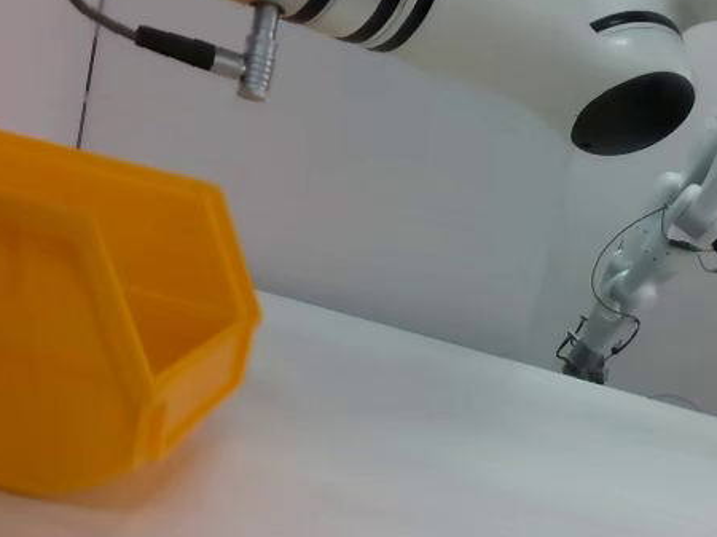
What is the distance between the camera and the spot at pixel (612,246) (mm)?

2041 mm.

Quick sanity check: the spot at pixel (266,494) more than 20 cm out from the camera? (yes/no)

Yes.

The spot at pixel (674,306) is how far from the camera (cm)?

224.7 cm.

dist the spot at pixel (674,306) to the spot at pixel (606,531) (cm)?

187.9 cm.

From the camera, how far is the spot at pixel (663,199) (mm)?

1971 mm.

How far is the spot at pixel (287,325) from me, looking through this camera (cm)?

70.0 cm.

